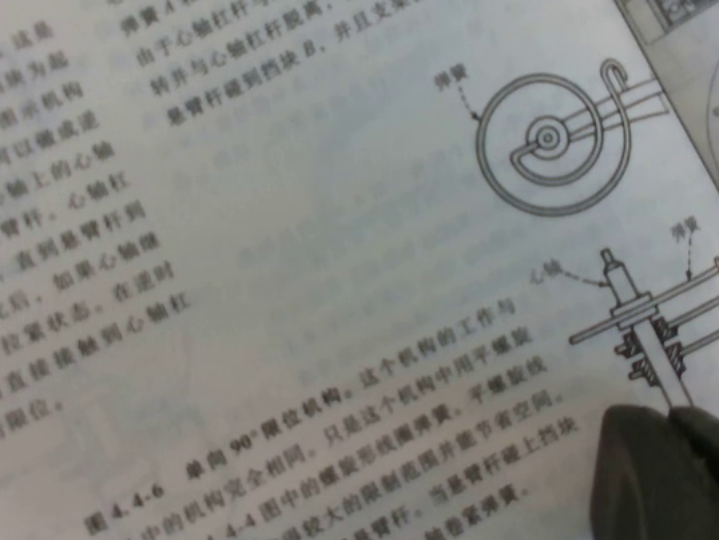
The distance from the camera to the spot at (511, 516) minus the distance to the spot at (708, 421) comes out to 2.3 cm.
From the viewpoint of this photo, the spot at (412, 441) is 13.1 cm away.
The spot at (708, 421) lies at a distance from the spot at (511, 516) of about 3.7 cm.
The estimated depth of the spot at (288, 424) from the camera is 12.8 cm.
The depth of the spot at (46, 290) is 11.9 cm.
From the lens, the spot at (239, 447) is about 12.6 cm away.
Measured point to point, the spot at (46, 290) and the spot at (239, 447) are 3.8 cm apart.
